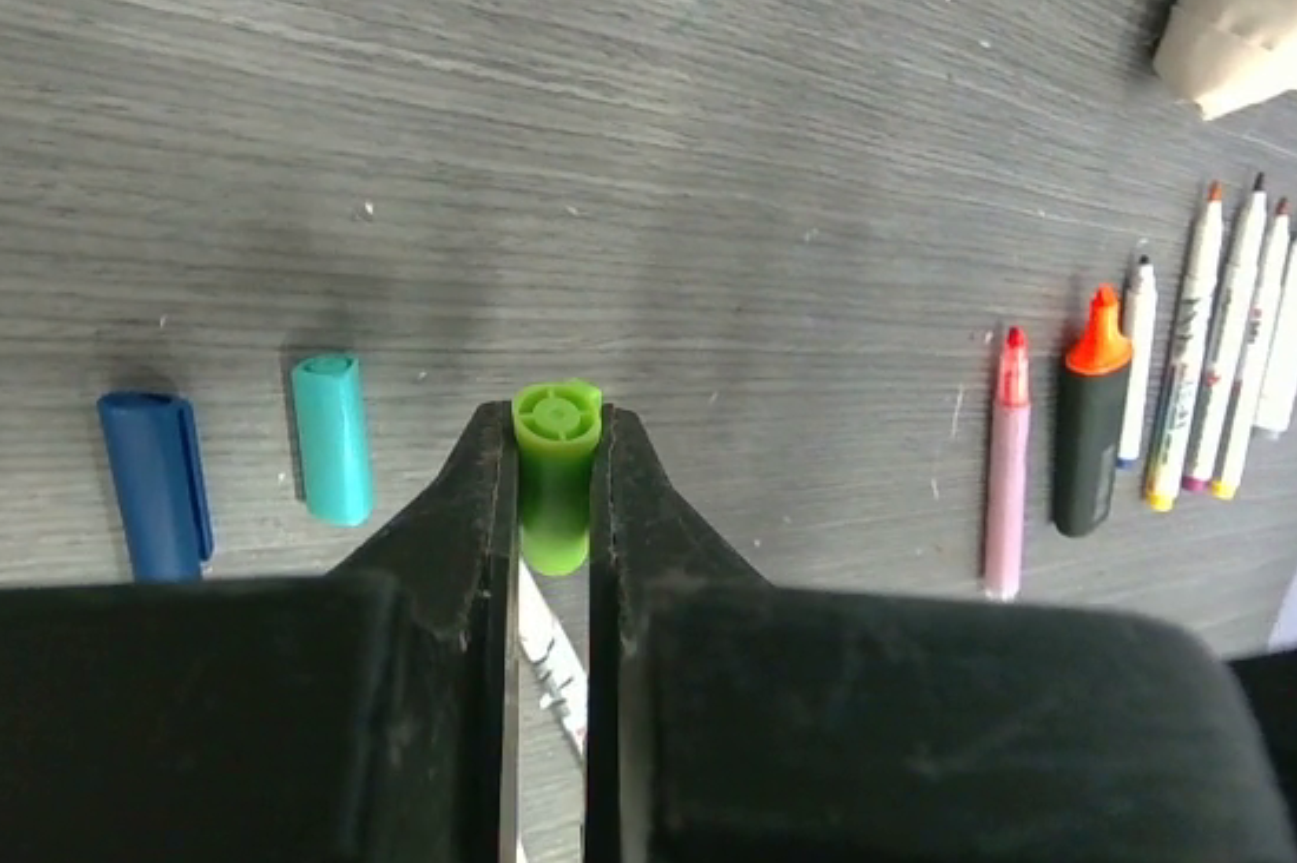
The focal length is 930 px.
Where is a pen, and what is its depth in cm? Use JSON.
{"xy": [1229, 331], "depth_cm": 36.7}
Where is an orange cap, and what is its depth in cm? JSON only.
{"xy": [1104, 350], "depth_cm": 30.3}
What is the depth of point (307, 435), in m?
0.17
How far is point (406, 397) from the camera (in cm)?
18.4
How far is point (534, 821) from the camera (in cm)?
23.6
